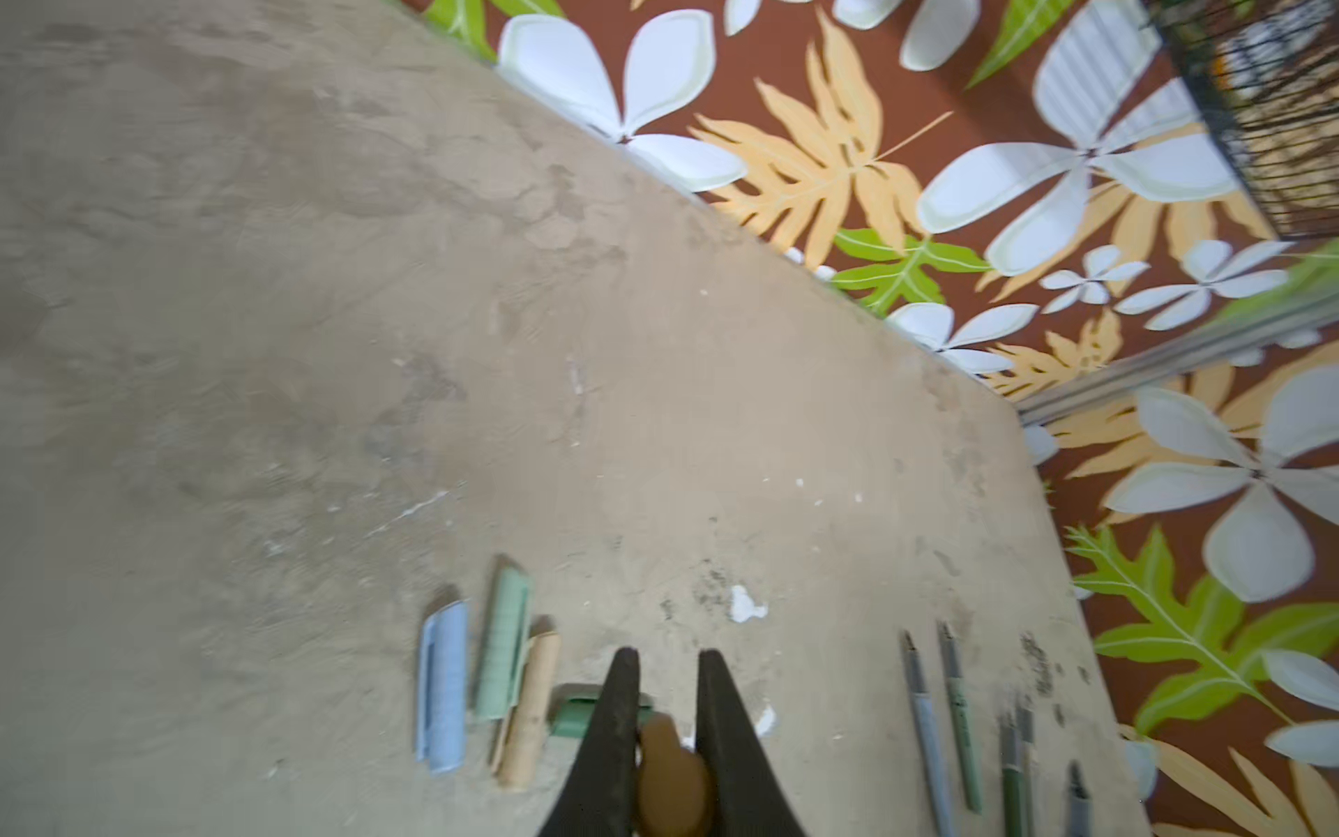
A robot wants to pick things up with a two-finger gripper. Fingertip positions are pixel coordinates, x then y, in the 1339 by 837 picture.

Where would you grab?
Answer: [[431, 578], [449, 805]]

